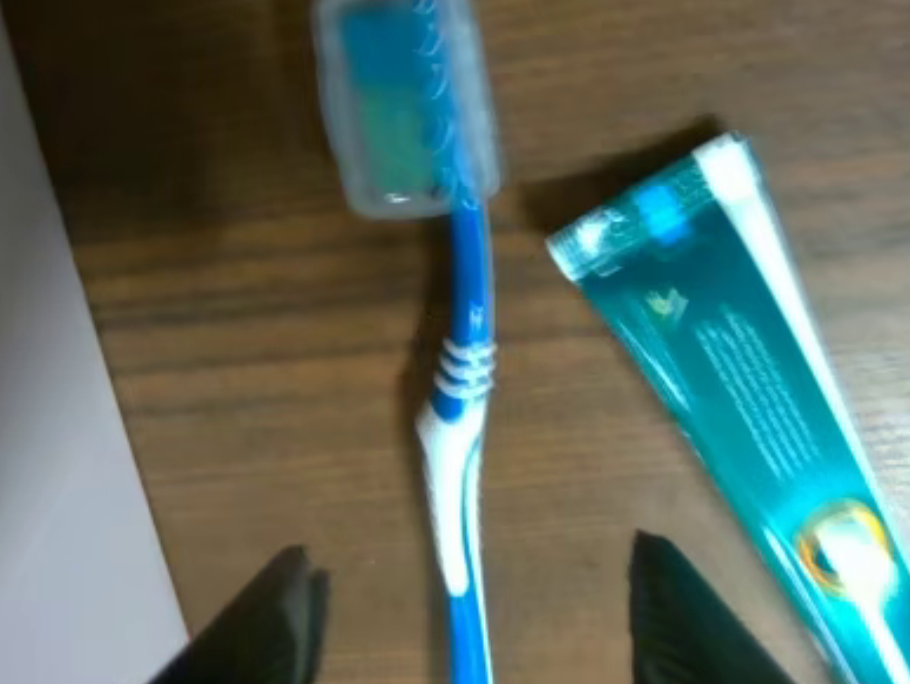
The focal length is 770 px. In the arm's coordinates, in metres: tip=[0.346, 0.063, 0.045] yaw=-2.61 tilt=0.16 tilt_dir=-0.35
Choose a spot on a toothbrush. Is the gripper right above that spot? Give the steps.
Toothbrush: pixel (453, 418)
Going straight down, the gripper lands at: (471, 410)
Offset right in the picture ≈ -0.003 m
Offset up in the picture ≈ -0.002 m
Picture right, in the arm's axes = (cos(yaw), sin(yaw)) = (cos(-2.61), sin(-2.61)) = (-0.862, -0.507)
Picture up, in the arm's axes = (-sin(yaw), cos(yaw)) = (0.507, -0.862)
Move = offset right × picture right + offset up × picture up = -0.003 × (-0.862, -0.507) + (-0.002) × (0.507, -0.862) = (0.002, 0.003) m
Goal = tip + move = (0.346, 0.063) + (0.002, 0.003) = (0.348, 0.066) m
Length of the move = √(0.002² + 0.003²) = 0.004 m
Lined up (within 0.02 m)? 0.004 < 0.02, so yes
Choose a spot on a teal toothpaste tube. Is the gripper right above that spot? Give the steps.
Teal toothpaste tube: pixel (673, 258)
Going straight down, the gripper lands at: (471, 410)
Offset right in the picture ≈ 0.032 m
Offset up in the picture ≈ 0.033 m
Picture right, in the arm's axes = (cos(yaw), sin(yaw)) = (cos(-2.61), sin(-2.61)) = (-0.862, -0.507)
Picture up, in the arm's axes = (-sin(yaw), cos(yaw)) = (0.507, -0.862)
Move = offset right × picture right + offset up × picture up = 0.032 × (-0.862, -0.507) + 0.033 × (0.507, -0.862) = (-0.011, -0.045) m
Goal = tip + move = (0.346, 0.063) + (-0.011, -0.045) = (0.335, 0.018) m
Length of the move = √((-0.011)² + (-0.045)²) = 0.046 m
Lined up (within 0.02 m)? 0.046 ≥ 0.02, so no
